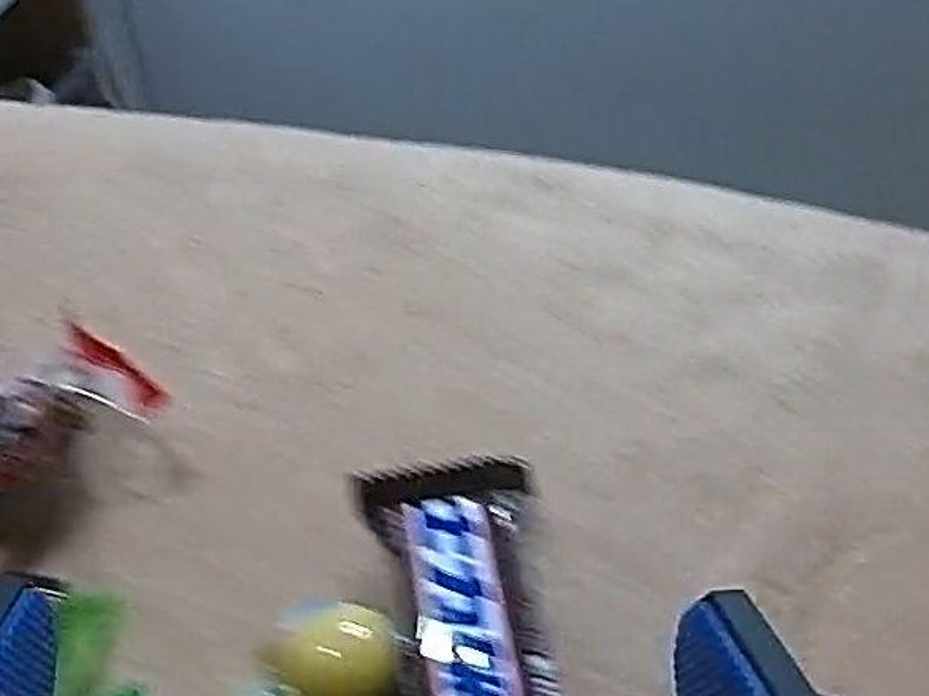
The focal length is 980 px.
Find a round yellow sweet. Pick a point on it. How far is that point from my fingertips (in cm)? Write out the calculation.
Where the fingertips would meet: pixel (364, 615), depth ≈ 12.9 cm
Round yellow sweet: pixel (336, 658), depth ≈ 20.4 cm
Ahead = object depth - fingertip depth = 20.4 - 12.9 = 7.5 cm
Right of the fingertips ≈ -0.5 cm
Down from the fingertips ≈ 3.1 cm
Distance = sqrt(ahead^2 + right^2 + down^2) = sqrt(7.5^2 + (-0.5)^2 + 3.1^2) = 8.1 cm
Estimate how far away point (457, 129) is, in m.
0.854
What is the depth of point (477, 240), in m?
0.300
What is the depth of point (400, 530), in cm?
22.1
